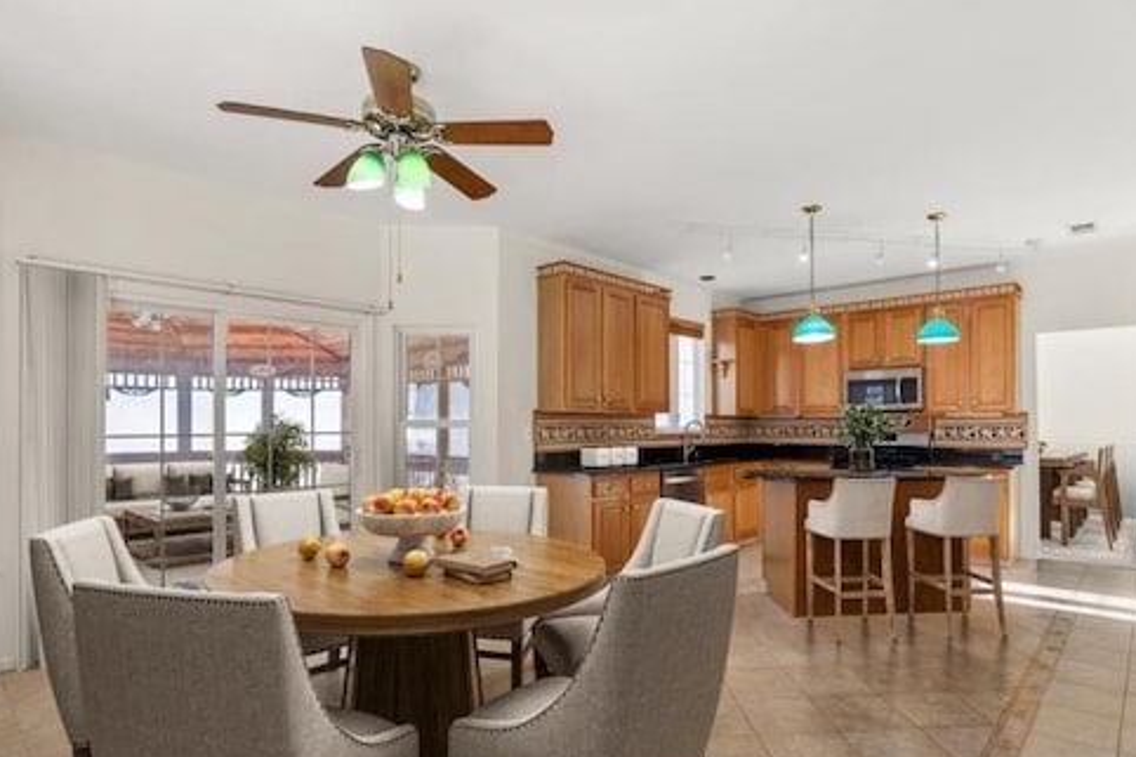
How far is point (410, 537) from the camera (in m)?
2.314
